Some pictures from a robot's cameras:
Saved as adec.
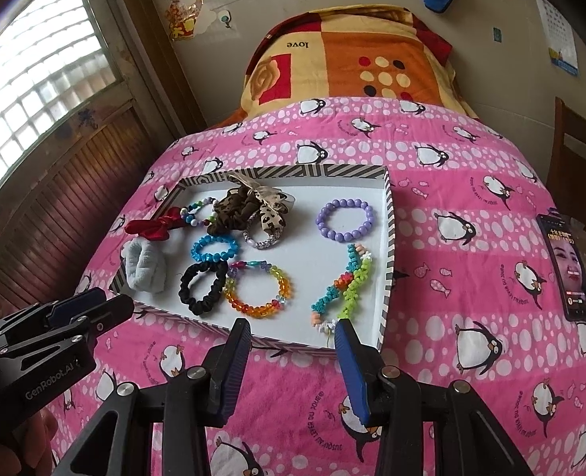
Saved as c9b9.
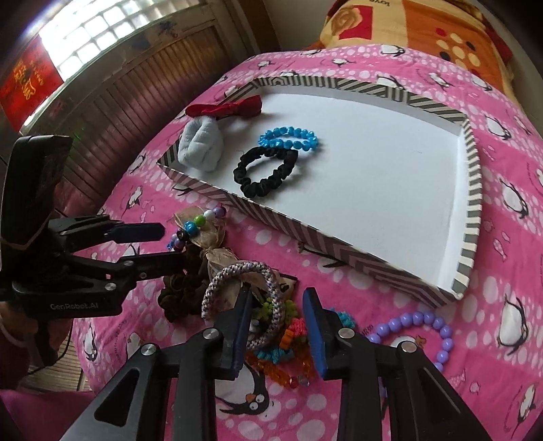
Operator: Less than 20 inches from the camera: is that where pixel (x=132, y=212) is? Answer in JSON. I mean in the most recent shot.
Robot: {"value": true}
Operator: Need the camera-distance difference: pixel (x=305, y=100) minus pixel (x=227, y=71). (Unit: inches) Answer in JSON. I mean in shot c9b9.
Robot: {"value_in": -10.9}
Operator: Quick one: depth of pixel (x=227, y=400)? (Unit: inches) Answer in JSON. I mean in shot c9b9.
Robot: {"value_in": 4.8}
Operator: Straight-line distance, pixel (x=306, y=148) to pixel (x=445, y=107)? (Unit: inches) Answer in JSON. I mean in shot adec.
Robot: {"value_in": 12.9}
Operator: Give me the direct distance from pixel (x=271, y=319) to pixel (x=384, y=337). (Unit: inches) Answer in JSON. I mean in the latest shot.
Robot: {"value_in": 3.0}
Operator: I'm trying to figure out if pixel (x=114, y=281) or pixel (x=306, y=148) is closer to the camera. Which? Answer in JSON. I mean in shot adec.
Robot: {"value": "pixel (x=114, y=281)"}
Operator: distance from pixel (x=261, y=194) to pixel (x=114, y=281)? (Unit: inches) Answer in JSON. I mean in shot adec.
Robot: {"value_in": 9.2}
